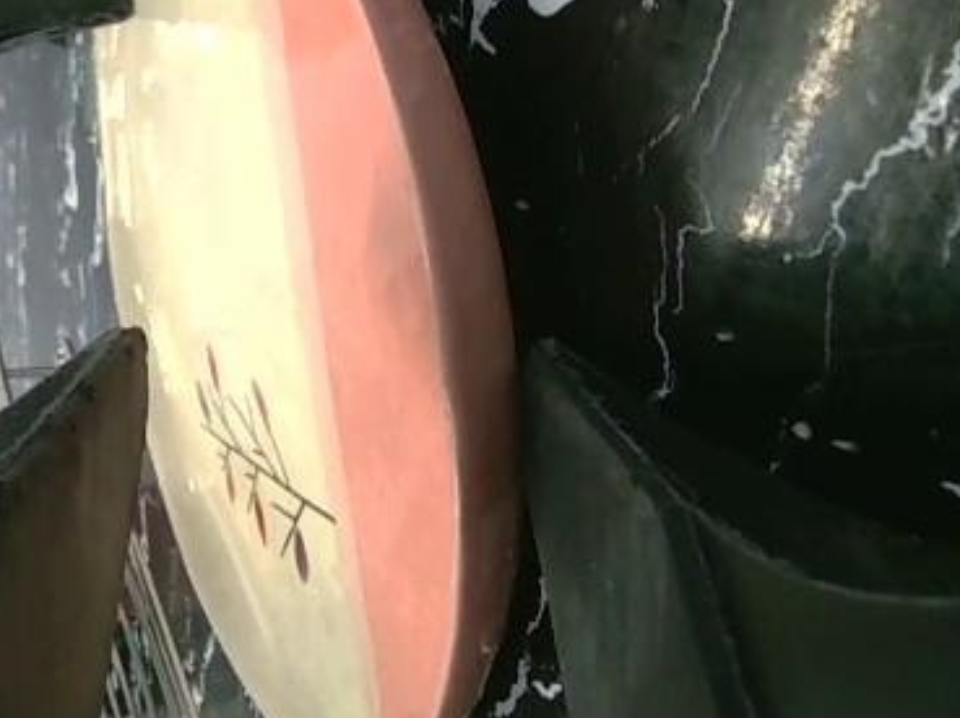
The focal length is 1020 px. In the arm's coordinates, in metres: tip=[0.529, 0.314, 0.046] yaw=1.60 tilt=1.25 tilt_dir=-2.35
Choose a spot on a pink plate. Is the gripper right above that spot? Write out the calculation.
Pink plate: at (305, 245)
Spot straight below the gripper: (499, 327)
Gap right in the picture ≈ -0.049 m
Gap up in the picture ≈ 0.007 m
Picture right, in the arm's axes = (cos(yaw), sin(yaw)) = (cos(1.60), sin(1.60)) = (-0.029, 1.000)
Picture up, in the arm's axes = (-sin(yaw), cos(yaw)) = (-1.000, -0.029)
Move = gap right × picture right + gap up × picture up = -0.049 × (-0.029, 1.000) + 0.007 × (-1.000, -0.029) = (-0.006, -0.049) m
New position = tip + move = (0.529, 0.314) + (-0.006, -0.049) = (0.523, 0.265) m
Distance to move = √((-0.006)² + (-0.049)²) = 0.049 m
Lined up (within 0.02 m)? 0.049 ≥ 0.02, so no
